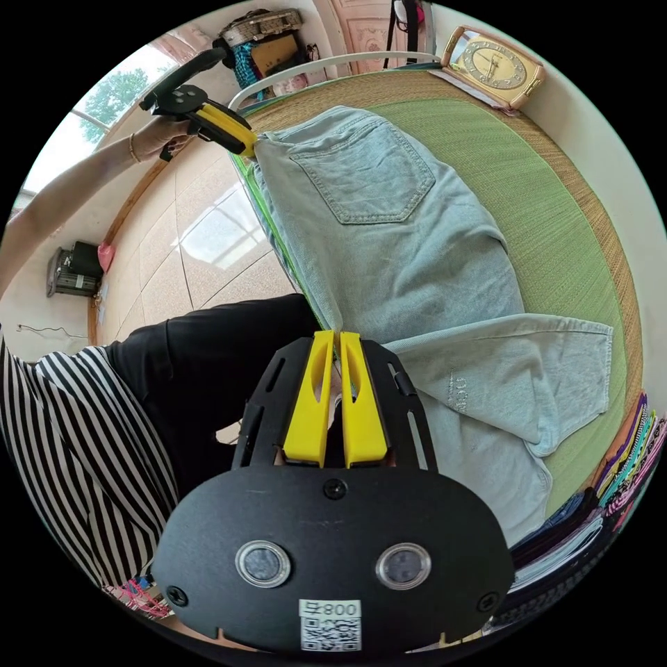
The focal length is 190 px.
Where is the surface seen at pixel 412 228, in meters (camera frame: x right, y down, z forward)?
(0.069, -0.100, 0.156)

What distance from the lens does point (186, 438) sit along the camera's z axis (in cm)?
15.1

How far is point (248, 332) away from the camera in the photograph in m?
0.199

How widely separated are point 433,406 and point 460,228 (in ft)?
0.534

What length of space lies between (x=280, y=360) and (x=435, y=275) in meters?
0.140

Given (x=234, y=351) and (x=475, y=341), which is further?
(x=234, y=351)

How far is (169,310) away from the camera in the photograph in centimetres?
76.7

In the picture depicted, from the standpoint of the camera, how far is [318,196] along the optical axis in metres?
0.166

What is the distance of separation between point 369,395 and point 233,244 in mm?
914

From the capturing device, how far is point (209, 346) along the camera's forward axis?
17.5 centimetres

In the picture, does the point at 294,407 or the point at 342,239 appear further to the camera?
the point at 342,239

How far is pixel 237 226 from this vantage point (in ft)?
2.415

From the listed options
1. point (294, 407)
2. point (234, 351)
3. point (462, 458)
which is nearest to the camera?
point (294, 407)

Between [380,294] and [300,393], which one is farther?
[380,294]

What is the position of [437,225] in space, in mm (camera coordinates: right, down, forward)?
(94, -104, 151)

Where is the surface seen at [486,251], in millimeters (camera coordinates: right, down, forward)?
(145, -82, 144)

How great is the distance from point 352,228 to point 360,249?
24 millimetres

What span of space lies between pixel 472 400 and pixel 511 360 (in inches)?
2.22

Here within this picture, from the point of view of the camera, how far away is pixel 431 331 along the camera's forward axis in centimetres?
14.7

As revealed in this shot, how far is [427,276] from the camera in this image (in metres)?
0.149

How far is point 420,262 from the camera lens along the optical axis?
0.486 ft

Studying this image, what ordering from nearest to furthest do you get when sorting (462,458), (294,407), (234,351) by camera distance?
(294,407)
(462,458)
(234,351)

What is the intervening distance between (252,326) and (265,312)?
2.5 cm
